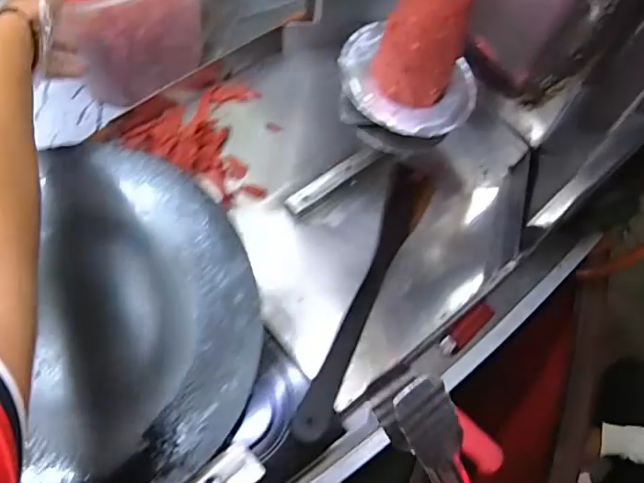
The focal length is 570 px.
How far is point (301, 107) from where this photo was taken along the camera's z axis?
89.3 cm

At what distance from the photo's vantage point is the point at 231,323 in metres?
0.448

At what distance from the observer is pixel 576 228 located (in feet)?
2.252

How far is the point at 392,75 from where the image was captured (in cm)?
49.8

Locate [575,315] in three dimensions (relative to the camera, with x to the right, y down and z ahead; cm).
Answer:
(34.6, 9.3, 70.6)

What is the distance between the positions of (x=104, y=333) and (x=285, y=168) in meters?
0.480

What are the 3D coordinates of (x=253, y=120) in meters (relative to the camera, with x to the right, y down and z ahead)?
(-0.105, -0.191, 0.872)

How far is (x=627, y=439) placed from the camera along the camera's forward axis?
1.103 meters

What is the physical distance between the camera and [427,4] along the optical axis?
0.426m

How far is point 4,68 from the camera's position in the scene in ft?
1.136

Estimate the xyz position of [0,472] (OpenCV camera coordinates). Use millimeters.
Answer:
(-134, 99, 197)

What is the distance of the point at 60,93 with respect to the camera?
69.5 centimetres

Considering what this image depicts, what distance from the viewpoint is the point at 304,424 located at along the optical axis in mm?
464
